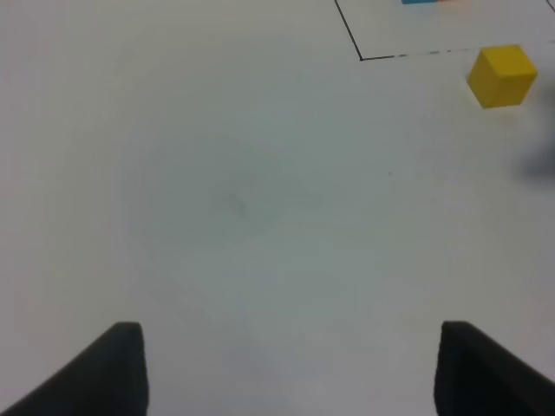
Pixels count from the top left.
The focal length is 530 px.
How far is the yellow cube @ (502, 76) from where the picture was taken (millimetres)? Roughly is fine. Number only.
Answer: 449
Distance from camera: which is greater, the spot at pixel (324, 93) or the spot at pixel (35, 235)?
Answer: spot at pixel (324, 93)
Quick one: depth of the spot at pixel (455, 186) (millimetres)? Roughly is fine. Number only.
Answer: 427
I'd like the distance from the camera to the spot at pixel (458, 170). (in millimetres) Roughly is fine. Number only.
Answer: 437
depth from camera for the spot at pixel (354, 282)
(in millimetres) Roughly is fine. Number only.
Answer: 379
